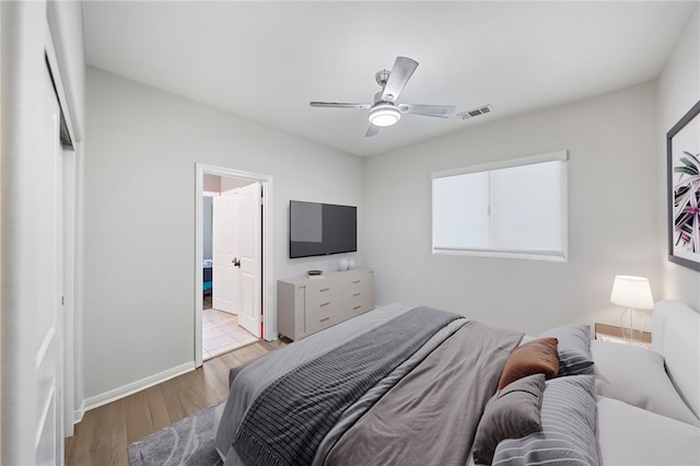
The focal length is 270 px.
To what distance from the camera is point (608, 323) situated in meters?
2.54

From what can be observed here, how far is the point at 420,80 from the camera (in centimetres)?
232

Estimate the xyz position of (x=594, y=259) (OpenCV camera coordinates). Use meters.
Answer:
(2.37, 0.26, 2.61)

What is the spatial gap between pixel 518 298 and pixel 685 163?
5.86 feet

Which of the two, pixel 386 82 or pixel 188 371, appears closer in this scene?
pixel 386 82

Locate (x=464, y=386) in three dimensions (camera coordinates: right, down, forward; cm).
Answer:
(57, 76, 133)

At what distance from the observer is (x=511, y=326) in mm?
3084

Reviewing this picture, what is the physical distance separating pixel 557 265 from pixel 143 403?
4015 mm

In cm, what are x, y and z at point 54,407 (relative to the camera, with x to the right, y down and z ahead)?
(-132, 78, 121)

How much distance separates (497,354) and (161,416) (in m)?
2.44

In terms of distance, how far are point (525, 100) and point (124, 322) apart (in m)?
4.22

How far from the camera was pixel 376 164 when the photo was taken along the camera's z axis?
14.7 feet

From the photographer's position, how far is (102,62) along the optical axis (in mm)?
2078

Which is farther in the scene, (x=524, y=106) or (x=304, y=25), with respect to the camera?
(x=524, y=106)

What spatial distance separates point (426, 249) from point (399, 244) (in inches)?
17.7

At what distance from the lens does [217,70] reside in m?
2.20

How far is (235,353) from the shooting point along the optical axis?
3.02m

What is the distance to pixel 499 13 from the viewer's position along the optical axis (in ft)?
5.38

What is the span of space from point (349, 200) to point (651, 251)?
343cm

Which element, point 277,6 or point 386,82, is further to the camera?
point 386,82

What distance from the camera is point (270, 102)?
8.91ft

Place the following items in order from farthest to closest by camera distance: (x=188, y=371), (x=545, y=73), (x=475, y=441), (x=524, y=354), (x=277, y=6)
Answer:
(x=188, y=371) > (x=545, y=73) > (x=277, y=6) > (x=524, y=354) > (x=475, y=441)

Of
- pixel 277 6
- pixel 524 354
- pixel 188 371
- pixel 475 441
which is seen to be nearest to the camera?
pixel 475 441
